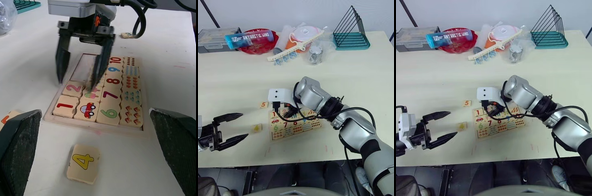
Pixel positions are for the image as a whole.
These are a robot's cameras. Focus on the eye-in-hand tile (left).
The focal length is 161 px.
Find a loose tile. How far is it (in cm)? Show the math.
Pixel: (83, 162)
Edges: (79, 182), (88, 146)
Apparent size = sqrt((88 - 79)^2 + (182 - 146)^2) = 37 px
True size ≈ 3.6 cm
Distance from the camera = focal length * true size / apparent size = 161 * 3.6 / 37 = 15.7 cm
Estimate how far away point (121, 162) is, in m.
0.159
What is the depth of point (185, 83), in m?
0.263
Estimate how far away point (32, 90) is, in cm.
24.3
